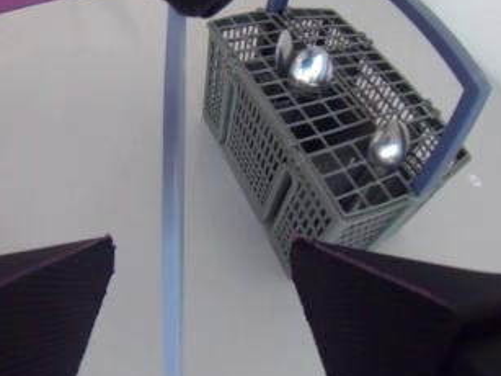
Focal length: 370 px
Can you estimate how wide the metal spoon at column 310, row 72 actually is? 1.3 in, roughly.
